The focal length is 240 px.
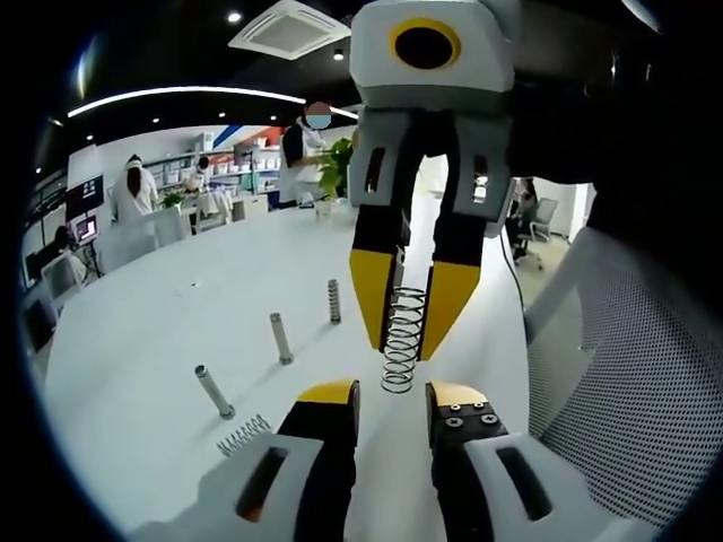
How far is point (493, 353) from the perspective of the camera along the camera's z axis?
24.7cm

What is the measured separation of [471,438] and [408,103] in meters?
0.15

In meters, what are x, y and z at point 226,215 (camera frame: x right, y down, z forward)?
(-1.561, -0.639, 2.000)

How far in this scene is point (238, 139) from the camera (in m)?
3.16

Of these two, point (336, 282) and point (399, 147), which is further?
point (336, 282)

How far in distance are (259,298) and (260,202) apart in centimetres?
269.8

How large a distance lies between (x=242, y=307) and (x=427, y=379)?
0.29 meters

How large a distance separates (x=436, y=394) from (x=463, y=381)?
0.473 ft

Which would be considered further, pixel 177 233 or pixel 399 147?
pixel 177 233

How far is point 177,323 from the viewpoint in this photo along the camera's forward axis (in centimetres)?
26.3

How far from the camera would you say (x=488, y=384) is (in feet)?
0.67

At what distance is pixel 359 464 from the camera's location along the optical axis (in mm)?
134

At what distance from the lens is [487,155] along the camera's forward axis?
0.10 metres

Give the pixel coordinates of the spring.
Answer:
(395,364)

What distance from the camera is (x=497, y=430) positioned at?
0.06 m

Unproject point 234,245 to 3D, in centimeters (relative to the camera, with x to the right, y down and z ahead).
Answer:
(-44.8, -9.9, 63.1)

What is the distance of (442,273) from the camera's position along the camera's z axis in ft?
0.33

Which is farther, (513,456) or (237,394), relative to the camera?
(237,394)
